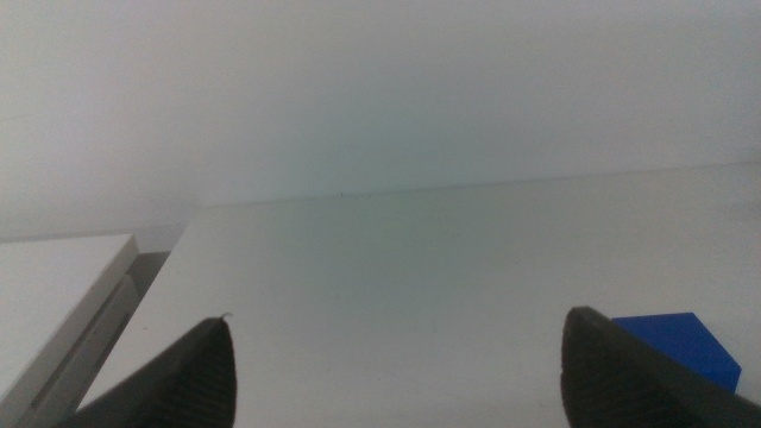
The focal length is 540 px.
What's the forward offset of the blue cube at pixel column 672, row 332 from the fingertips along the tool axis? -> 16.3 cm
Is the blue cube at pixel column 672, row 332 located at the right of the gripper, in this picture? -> yep
